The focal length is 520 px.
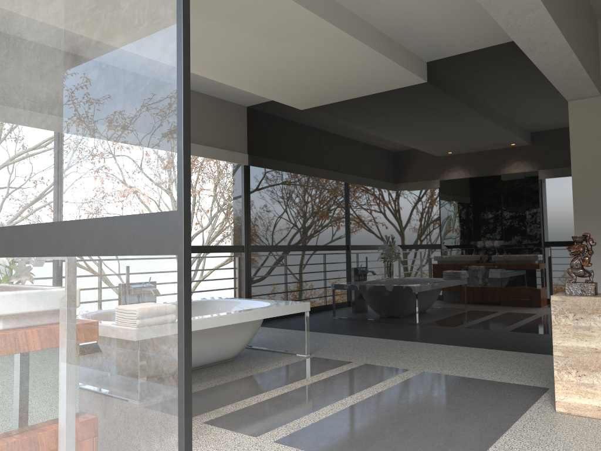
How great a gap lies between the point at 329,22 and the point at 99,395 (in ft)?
10.5

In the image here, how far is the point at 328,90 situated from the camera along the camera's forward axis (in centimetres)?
584

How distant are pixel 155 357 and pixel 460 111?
4330mm

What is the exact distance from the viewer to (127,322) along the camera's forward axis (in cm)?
231

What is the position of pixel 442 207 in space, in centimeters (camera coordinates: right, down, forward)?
(148, -14, 544)

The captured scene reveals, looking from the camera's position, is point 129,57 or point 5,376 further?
point 129,57

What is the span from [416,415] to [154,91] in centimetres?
267

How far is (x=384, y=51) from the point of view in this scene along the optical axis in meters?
4.84

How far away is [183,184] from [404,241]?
482 cm

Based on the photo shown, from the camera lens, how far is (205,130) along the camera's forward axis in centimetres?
657

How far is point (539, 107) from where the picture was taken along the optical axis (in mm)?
4905

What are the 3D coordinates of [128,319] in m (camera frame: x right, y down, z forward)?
(-0.80, 0.46, 2.42)

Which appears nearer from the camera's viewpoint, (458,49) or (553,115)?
(553,115)

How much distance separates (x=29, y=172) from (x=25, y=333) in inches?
90.3

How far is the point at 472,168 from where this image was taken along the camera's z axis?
17.3 feet

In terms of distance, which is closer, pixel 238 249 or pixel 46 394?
pixel 46 394

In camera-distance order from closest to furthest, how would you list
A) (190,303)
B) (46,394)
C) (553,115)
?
1. (190,303)
2. (46,394)
3. (553,115)

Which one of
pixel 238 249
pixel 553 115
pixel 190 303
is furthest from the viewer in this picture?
pixel 238 249

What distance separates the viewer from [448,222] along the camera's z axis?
5400 mm

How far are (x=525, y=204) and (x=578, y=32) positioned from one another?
169cm

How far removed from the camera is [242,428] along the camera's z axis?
2.94m

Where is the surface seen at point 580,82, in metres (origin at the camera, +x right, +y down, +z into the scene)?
(2.27, -1.11, 4.21)

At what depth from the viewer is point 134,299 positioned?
1.85m
